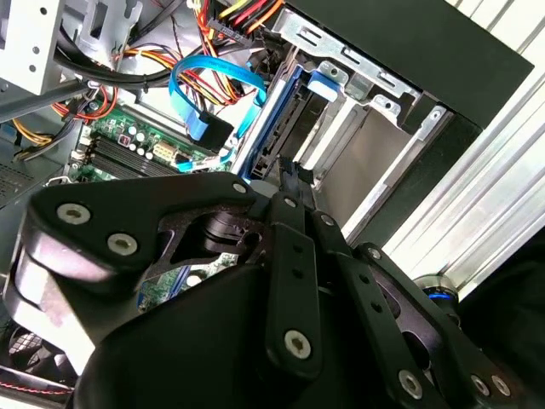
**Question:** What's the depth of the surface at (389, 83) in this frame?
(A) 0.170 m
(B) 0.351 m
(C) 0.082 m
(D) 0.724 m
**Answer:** (A)

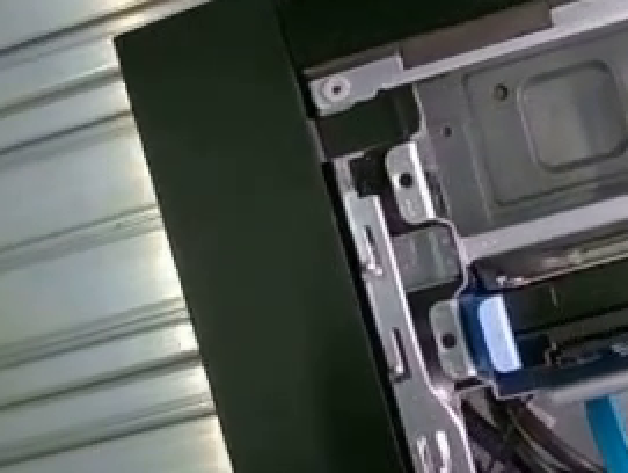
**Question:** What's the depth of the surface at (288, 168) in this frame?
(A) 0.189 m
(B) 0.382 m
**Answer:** (A)

